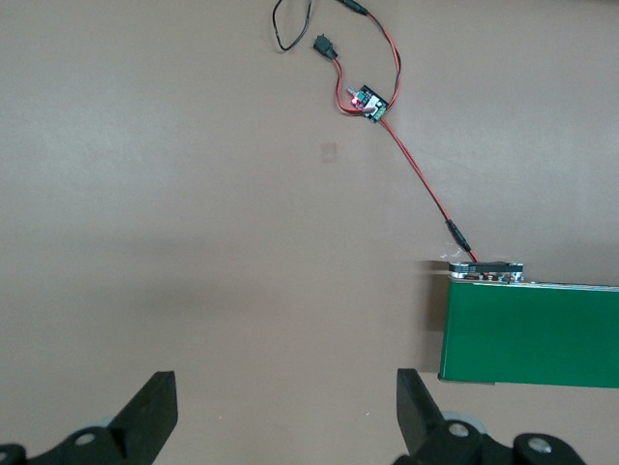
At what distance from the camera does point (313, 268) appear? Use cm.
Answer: 60.3
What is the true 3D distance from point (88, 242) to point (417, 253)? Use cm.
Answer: 52.6
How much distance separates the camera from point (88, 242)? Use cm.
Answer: 59.4
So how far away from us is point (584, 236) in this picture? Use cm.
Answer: 59.9
